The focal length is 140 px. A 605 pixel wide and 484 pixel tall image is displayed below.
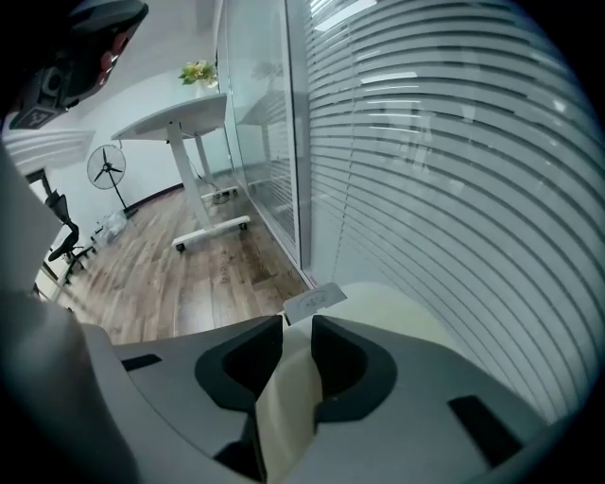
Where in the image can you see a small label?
[314, 300]

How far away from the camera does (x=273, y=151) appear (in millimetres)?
478

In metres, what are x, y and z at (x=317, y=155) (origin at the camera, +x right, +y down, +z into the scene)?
(0.033, -0.199, 0.299)

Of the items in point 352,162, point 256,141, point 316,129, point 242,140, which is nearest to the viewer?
point 352,162

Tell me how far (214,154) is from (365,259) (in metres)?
3.24

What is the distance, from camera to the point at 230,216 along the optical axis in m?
1.07

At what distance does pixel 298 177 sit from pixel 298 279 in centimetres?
39.9

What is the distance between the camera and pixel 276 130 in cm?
40.4

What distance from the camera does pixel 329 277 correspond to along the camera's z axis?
0.43 metres

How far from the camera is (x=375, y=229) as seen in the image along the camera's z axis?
0.23 meters

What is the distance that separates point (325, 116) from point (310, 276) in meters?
0.49

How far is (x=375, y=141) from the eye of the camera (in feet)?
0.56

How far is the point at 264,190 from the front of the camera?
75.4 centimetres

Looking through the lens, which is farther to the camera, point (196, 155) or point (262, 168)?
point (196, 155)

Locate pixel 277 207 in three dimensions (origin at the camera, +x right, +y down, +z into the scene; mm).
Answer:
(-116, -155, 634)

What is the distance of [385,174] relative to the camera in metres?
0.18

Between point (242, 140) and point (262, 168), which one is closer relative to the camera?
point (262, 168)

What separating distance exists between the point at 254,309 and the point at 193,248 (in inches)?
24.49
